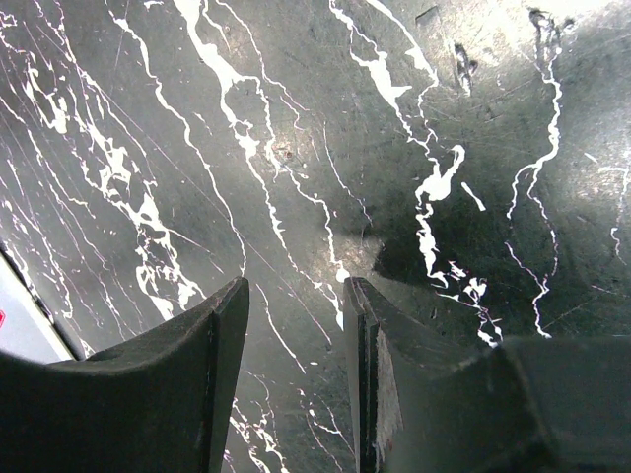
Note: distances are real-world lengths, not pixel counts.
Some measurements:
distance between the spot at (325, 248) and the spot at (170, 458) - 4.1in
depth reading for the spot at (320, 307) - 7.0in
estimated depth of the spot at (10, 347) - 13.3in
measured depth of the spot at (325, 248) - 6.5in
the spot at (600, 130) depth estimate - 4.0in
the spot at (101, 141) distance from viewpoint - 8.5in
